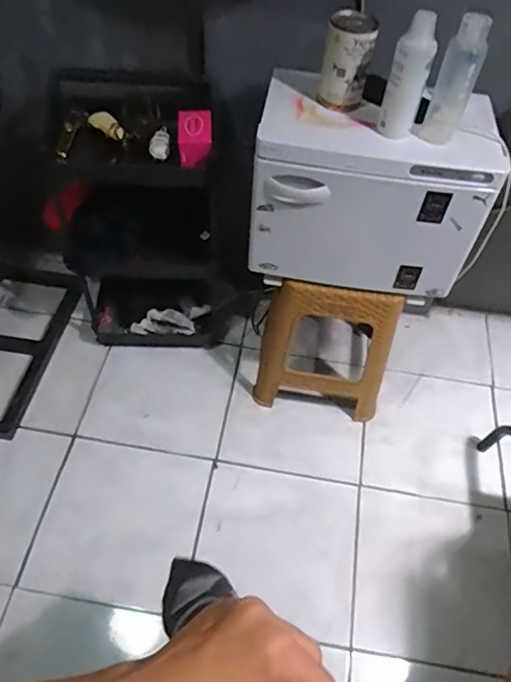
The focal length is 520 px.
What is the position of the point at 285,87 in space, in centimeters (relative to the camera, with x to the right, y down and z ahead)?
(6.1, -51.1, 108.6)

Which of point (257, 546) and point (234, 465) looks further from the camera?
point (234, 465)

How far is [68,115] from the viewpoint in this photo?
1221 mm

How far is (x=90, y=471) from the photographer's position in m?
1.373

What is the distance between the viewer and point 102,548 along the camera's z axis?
127.8cm

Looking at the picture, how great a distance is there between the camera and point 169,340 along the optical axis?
1566 millimetres

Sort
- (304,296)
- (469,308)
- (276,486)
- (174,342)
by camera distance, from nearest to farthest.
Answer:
(304,296)
(276,486)
(174,342)
(469,308)

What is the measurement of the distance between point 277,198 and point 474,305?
100.9cm

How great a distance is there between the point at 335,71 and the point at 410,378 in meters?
0.939

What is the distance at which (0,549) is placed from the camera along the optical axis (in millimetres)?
1255

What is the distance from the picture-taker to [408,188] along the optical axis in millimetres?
968

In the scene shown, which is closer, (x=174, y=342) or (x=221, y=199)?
(x=221, y=199)

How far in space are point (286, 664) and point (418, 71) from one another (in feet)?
3.054

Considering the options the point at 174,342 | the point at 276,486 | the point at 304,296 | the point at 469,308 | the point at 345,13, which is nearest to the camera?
the point at 345,13

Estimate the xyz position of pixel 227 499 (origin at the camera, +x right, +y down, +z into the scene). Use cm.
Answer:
(-7.5, 42.1, 135.2)

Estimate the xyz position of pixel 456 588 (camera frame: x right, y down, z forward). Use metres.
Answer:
(0.510, 0.628, 1.280)

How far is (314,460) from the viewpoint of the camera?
1438mm

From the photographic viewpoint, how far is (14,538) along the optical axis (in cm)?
127.1

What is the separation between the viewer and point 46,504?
1.328 m

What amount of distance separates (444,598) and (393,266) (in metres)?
0.847

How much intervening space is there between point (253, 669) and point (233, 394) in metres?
1.275

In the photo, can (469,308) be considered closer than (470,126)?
No

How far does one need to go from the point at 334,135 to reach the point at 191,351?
0.771m
